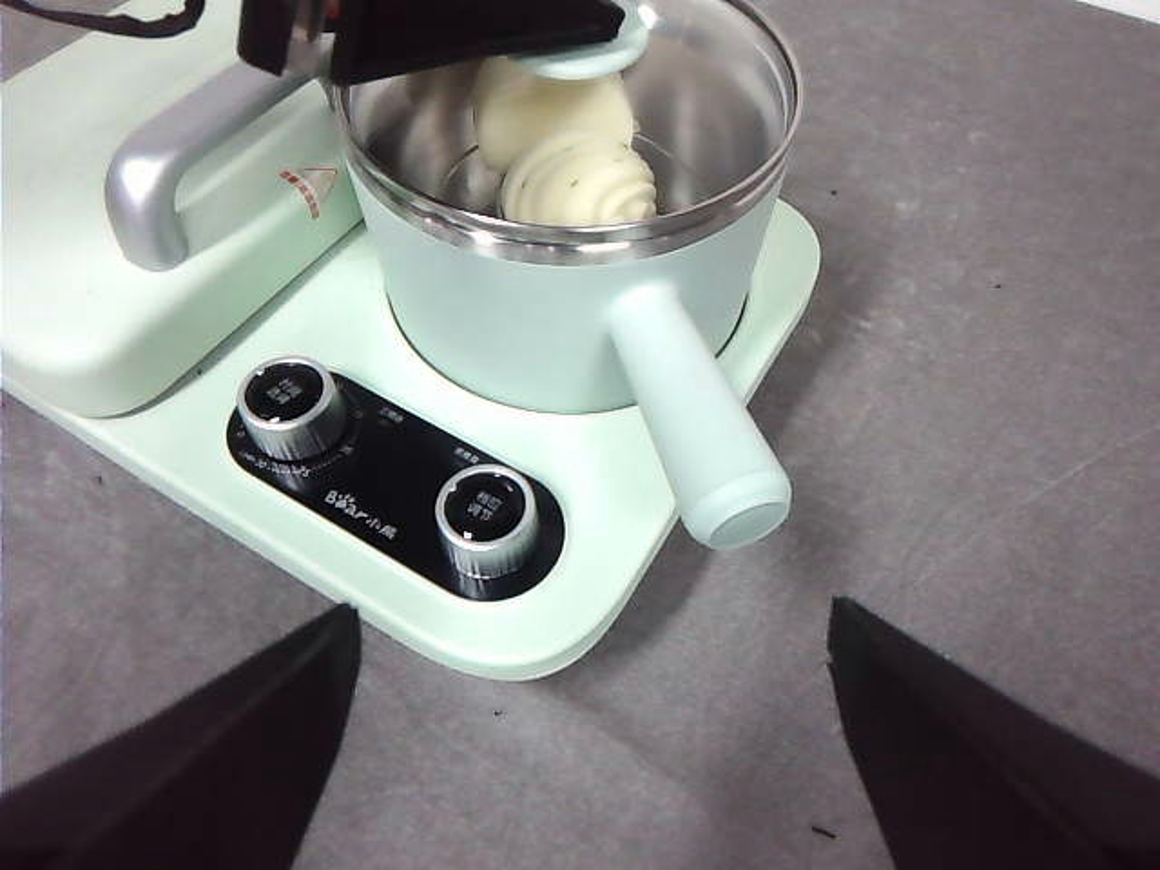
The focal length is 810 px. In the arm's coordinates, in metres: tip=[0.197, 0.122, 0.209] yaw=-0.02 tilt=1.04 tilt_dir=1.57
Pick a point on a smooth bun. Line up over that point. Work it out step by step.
Smooth bun: pixel (541, 109)
Going straight down, the gripper lands: below the picture
Error right in the picture ≈ -0.025 m
Error up in the picture ≈ 0.237 m
Picture right, in the arm's axes = (cos(yaw), sin(yaw)) = (cos(-0.02), sin(-0.02)) = (1.000, -0.020)
Picture up, in the arm's axes = (-sin(yaw), cos(yaw)) = (0.020, 1.000)
Move = error right × picture right + error up × picture up = -0.025 × (1.000, -0.020) + 0.237 × (0.020, 1.000) = (-0.020, 0.237) m
Goal = tip + move = (0.197, 0.122) + (-0.020, 0.237) = (0.177, 0.359) m
Distance to move = √((-0.020)² + 0.237²) = 0.238 m
Lined up before moving (within 0.02 m)? 0.238 ≥ 0.02, so no
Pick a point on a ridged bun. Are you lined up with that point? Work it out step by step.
Ridged bun: pixel (577, 180)
Going straight down, the gripper lands: below the picture
Error right in the picture ≈ -0.010 m
Error up in the picture ≈ 0.197 m
Picture right, in the arm's axes = (cos(yaw), sin(yaw)) = (cos(-0.02), sin(-0.02)) = (1.000, -0.020)
Picture up, in the arm's axes = (-sin(yaw), cos(yaw)) = (0.020, 1.000)
Move = error right × picture right + error up × picture up = -0.010 × (1.000, -0.020) + 0.197 × (0.020, 1.000) = (-0.006, 0.197) m
Goal = tip + move = (0.197, 0.122) + (-0.006, 0.197) = (0.191, 0.319) m
Distance to move = √((-0.006)² + 0.197²) = 0.197 m
Lined up (within 0.02 m)? 0.197 ≥ 0.02, so no
